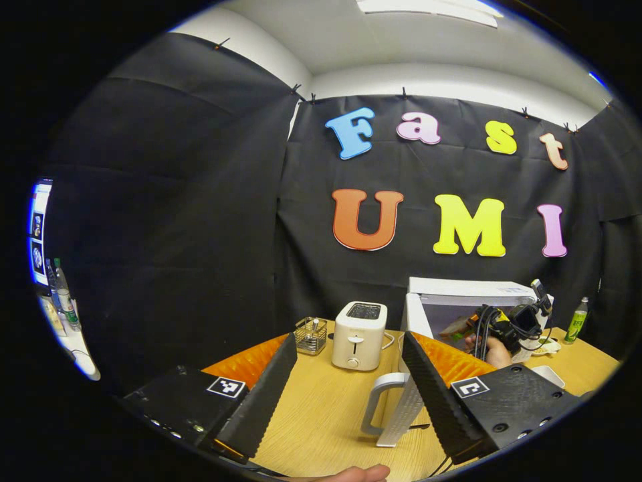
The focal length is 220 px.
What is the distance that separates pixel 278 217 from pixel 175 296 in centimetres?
57.1

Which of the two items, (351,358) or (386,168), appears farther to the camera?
(386,168)

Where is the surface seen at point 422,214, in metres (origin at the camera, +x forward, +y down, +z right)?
(0.808, -0.128, 0.419)

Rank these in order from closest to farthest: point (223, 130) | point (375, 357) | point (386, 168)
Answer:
point (375, 357)
point (223, 130)
point (386, 168)

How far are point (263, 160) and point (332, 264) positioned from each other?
23.42 inches

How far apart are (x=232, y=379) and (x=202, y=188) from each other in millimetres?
764

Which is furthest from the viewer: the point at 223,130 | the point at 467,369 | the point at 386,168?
the point at 386,168

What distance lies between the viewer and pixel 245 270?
81.4 centimetres

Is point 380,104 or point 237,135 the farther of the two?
point 380,104

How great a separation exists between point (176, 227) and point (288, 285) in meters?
0.55

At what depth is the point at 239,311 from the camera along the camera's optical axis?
0.78 m

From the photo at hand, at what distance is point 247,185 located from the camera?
81.0 cm

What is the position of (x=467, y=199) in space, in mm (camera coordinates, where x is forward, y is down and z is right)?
(742, -210, 614)

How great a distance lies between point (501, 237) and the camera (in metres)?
0.67

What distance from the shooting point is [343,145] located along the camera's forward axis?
946 mm

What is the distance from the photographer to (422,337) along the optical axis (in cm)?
12.4

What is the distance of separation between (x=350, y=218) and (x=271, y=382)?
841mm

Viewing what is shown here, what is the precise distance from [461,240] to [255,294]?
88.9cm

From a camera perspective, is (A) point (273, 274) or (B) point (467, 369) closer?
(B) point (467, 369)

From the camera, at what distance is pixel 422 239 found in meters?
0.80

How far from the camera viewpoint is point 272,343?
5.08 inches

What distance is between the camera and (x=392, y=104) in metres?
0.89

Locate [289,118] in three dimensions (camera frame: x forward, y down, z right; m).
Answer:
(0.931, -0.711, -0.188)
